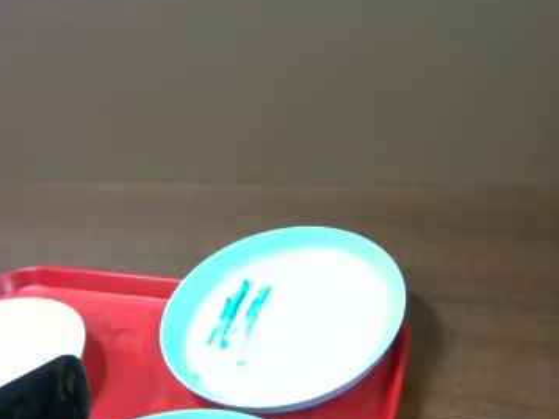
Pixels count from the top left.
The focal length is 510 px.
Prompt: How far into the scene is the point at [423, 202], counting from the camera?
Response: 57.0 cm.

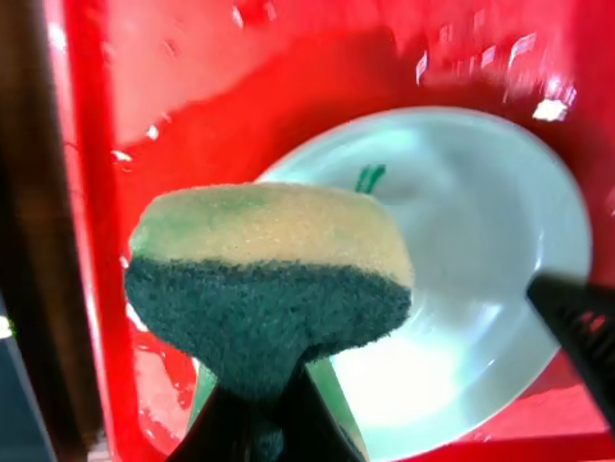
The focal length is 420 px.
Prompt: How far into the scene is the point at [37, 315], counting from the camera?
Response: 17.6 cm.

